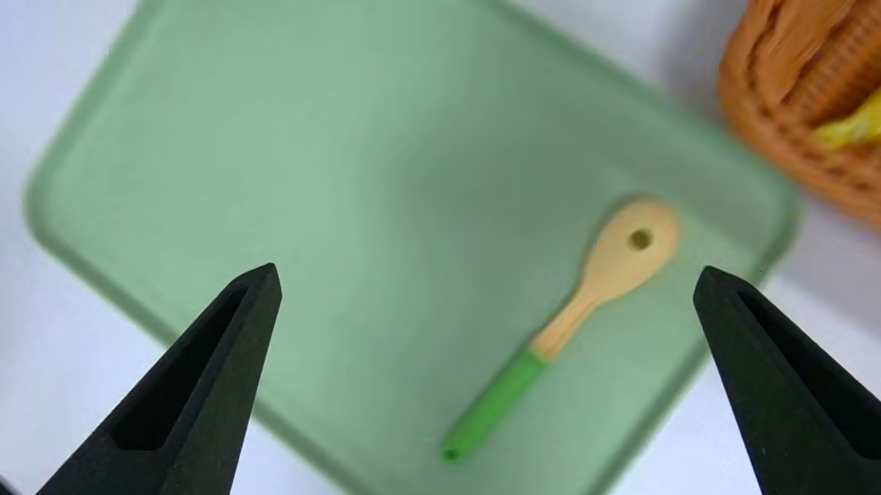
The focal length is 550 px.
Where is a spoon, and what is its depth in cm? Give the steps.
Pixel: (635, 247)
Edge pixels: (446, 461), (669, 207)
Apparent size = √((669 − 446)² + (461 − 207)²) = 338 px
Actual size ≈ 17.4 cm
Depth = focal length × actual size ÷ apparent size = 550 × 17.4 ÷ 338 = 28.3 cm
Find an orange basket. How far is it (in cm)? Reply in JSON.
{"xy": [816, 52], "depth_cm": 26.5}
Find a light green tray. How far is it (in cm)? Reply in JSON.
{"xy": [390, 145], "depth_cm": 31.4}
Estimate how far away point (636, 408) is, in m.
0.29
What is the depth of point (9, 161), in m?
0.35
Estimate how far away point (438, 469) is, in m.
0.30
